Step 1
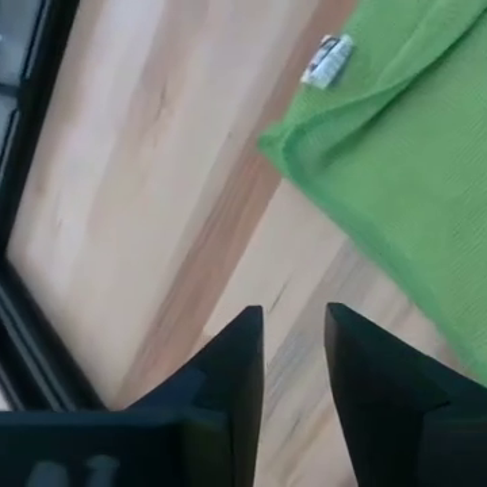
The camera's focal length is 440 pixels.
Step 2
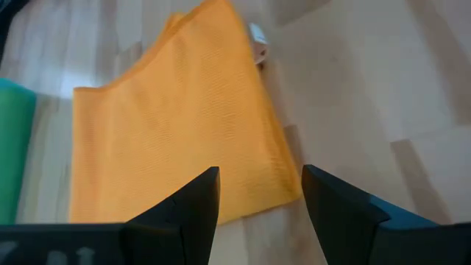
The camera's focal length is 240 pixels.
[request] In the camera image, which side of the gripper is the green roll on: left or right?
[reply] left
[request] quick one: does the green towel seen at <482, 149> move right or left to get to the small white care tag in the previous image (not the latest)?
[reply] left
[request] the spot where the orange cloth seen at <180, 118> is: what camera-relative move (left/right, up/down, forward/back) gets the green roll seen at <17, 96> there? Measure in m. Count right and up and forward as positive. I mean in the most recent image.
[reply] 0.265, -0.041, -0.149
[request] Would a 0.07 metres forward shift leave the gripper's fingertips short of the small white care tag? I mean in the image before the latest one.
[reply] yes
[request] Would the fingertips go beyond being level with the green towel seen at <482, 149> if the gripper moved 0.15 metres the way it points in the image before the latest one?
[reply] yes
